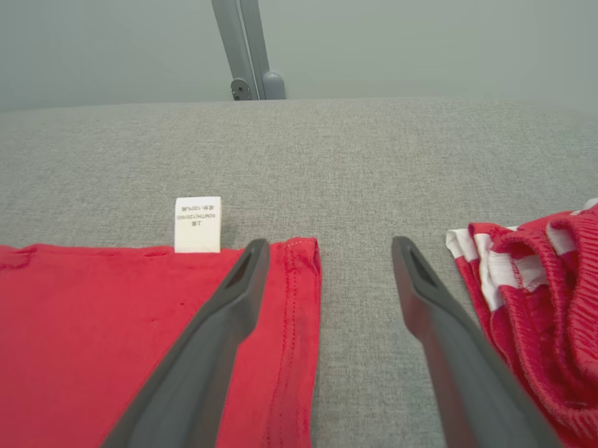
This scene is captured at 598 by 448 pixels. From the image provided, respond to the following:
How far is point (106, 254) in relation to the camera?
19.1 cm

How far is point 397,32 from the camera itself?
50.8cm

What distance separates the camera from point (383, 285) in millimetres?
171

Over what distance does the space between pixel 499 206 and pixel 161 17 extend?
23.18 inches

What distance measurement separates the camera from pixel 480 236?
0.532 ft

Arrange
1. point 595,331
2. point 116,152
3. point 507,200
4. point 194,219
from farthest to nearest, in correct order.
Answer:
point 116,152
point 507,200
point 194,219
point 595,331

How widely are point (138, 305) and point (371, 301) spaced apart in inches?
4.94

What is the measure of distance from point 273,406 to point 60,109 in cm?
38.0

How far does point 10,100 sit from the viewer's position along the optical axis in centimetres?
66.0

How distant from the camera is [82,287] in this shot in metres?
0.179

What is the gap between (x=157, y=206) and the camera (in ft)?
0.714

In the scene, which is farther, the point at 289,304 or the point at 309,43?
the point at 309,43

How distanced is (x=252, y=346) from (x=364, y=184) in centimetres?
13.2

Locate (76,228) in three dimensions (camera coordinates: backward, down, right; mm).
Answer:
(-211, 3, -147)

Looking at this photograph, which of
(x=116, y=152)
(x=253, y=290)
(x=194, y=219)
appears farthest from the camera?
(x=116, y=152)

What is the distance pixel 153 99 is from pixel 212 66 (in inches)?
6.02

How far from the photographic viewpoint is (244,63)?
577mm

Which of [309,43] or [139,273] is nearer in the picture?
[139,273]

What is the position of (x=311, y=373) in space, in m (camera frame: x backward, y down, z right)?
(-0.145, 0.071, 0.006)

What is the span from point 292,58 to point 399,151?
0.419 meters

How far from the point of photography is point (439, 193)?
0.691 feet

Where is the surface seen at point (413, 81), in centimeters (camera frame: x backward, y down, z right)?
(-57.2, -27.3, 22.1)

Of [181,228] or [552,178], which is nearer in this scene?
[181,228]
